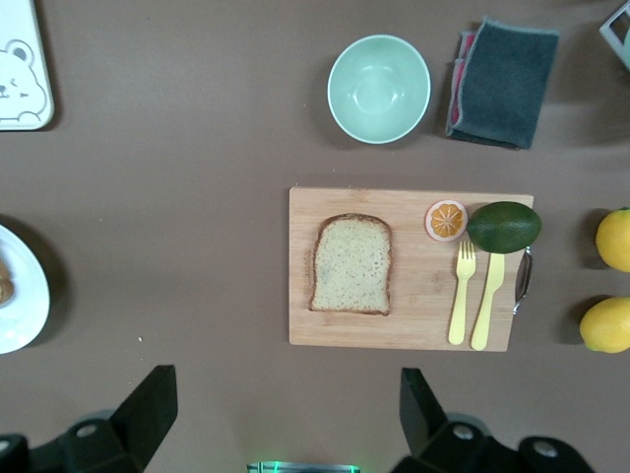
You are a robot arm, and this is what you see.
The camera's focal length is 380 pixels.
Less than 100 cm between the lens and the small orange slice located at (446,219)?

yep

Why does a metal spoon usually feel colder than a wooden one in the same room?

Metal conducts heat away from your hand faster than wood does.

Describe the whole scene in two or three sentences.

A wooden cutting board on a grayish-brown surface holds a slice of bread, an orange slice, a dark green avocado, and a yellow fork and knife. Around it are a mint green bowl, a folded dark cloth, two yellow lemons, part of a white plate, and a white item with a bear drawing. Black gripper parts reach in from the bottom of the picture.

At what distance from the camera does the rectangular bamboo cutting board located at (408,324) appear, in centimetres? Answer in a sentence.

That's 56.9 cm.

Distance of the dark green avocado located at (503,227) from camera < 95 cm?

yep

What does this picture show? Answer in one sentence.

It shows a tabletop seen from above, with food and cutlery on a wooden cutting board, other items around it, and black robot gripper parts at the bottom edge.

